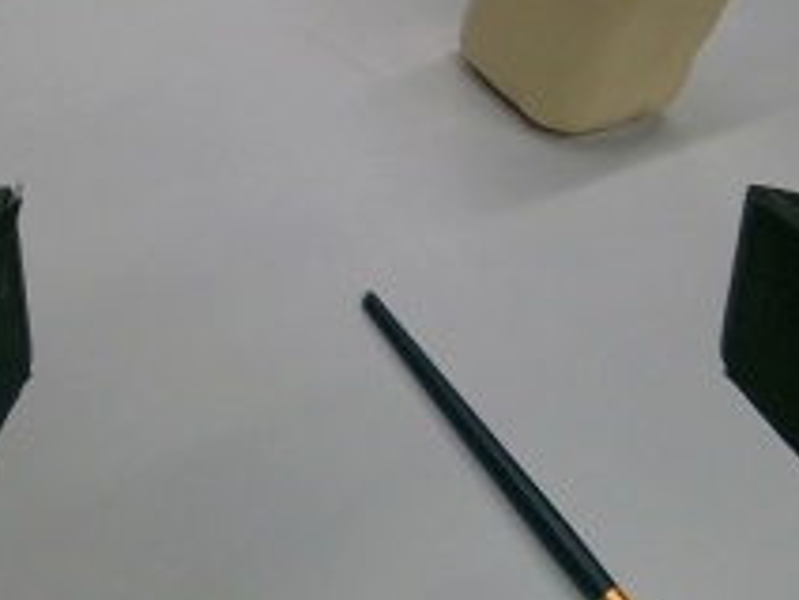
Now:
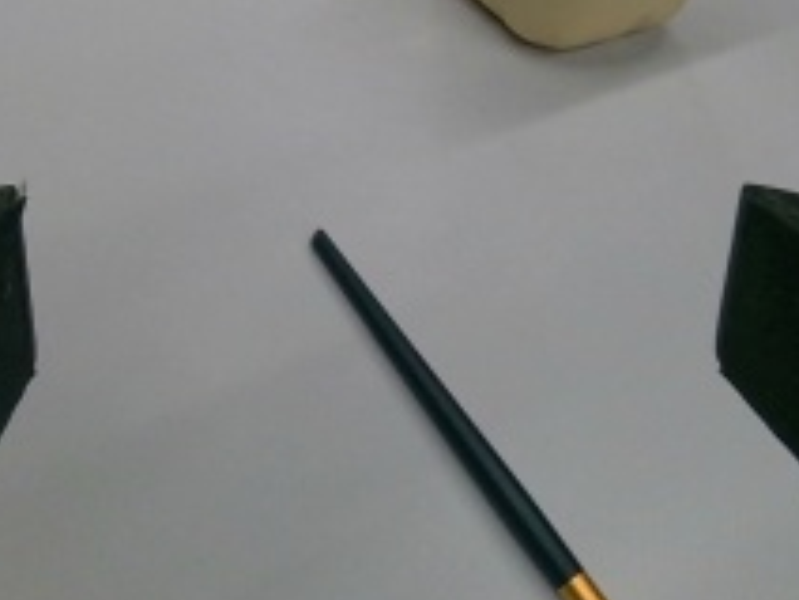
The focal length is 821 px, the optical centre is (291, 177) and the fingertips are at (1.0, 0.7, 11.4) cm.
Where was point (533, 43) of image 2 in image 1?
[546, 127]
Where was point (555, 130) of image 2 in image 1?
[570, 204]
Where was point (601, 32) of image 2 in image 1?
[607, 118]
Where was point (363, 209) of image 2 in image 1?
[402, 268]
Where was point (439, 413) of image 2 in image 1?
[480, 447]
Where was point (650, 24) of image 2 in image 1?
[649, 111]
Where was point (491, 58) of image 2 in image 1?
[510, 141]
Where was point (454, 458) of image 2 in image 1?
[491, 483]
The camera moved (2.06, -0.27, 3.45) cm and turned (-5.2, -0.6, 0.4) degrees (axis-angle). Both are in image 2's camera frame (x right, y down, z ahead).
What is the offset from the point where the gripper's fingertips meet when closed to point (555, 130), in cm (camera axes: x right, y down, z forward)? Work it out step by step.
In image 1: (570, 204)
Lens distortion: small
With the camera's turn undone = (570, 204) rotated by (5.2, 0.6, -0.4) degrees = (580, 127)
Disparity in x = 580 − 555 = 25 px
Pixels from centre = 580 − 291 = 289 px
Depth = (focal length × move right − pixels from centre × move ahead) ÷ disparity = (821 × 2.06 − 289 × 3.45) ÷ 25 = (1691.26 − 997.05) ÷ 25 = 694.21 ÷ 25 = 27.8 cm
Right of the camera = (x − centre x) × depth ÷ focal length = (555 − 291) × 27.8 ÷ 821 = 8.9 cm
Down from the camera = (y − centre y) × depth ÷ focal length = (130 − 177) × 27.8 ÷ 821 = -1.6 cm
From the fingertips = (right, down, depth) − fingertips = (8.9, -1.6, 27.8) − (1.0, 0.7, 11.4) = (7.9, -2.3, 16.4) cm
Between the fingers? no
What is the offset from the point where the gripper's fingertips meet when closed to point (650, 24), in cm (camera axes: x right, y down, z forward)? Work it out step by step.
In image 1: (649, 111)
Lens distortion: small, but the parallax is too slight for a reliable depth
Depth by eye ≈ 31.5 cm
Right of the camera = (x − centre x) × depth ÷ focal length = (650 − 291) × 31.5 ÷ 821 = 13.8 cm
Down from the camera = (y − centre y) × depth ÷ focal length = (24 − 177) × 31.5 ÷ 821 = -5.9 cm
From the fingertips = (right, down, depth) − fingertips = (13.8, -5.9, 31.5) − (1.0, 0.7, 11.4) = (12.8, -6.6, 20.1) cm
Between the fingers? no
